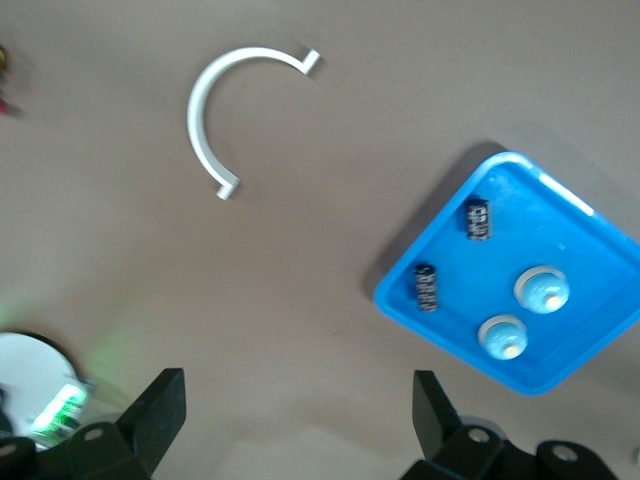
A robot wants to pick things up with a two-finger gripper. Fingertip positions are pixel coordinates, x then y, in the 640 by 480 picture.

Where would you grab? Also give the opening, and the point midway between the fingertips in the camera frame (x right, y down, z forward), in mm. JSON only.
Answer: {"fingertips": [[527, 312], [559, 264]], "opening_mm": 82, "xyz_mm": [304, 62, 533]}

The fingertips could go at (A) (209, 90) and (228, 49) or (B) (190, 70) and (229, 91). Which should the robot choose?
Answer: B

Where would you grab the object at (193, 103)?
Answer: [[193, 75], [219, 93]]

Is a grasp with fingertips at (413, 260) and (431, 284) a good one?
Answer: No

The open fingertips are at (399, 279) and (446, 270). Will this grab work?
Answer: Yes

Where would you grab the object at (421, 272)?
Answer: [[406, 286], [440, 280]]

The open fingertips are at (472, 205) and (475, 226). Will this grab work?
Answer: No

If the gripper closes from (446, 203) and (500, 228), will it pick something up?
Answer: No

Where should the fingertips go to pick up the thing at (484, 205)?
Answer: [[454, 218], [491, 213]]

